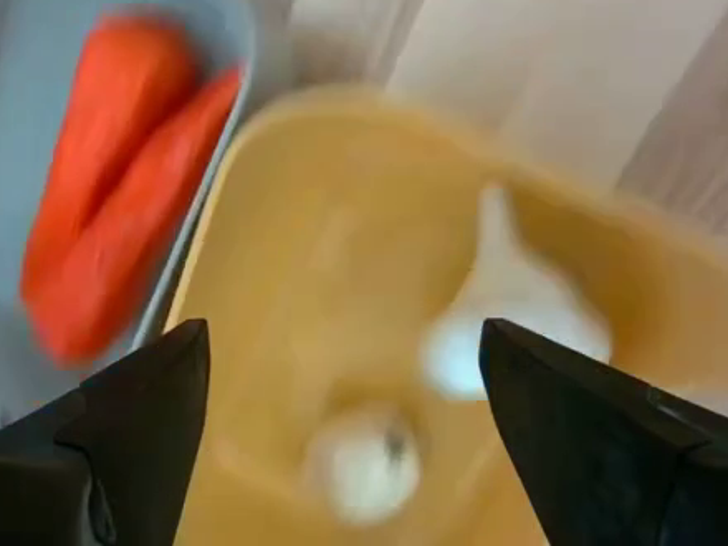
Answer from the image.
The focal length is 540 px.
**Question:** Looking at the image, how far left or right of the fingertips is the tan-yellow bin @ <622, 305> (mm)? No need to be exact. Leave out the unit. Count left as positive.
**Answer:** -101

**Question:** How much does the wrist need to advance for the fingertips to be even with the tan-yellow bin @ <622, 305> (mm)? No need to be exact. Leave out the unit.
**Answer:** 68

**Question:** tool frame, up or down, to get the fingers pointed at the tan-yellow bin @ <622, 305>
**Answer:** down

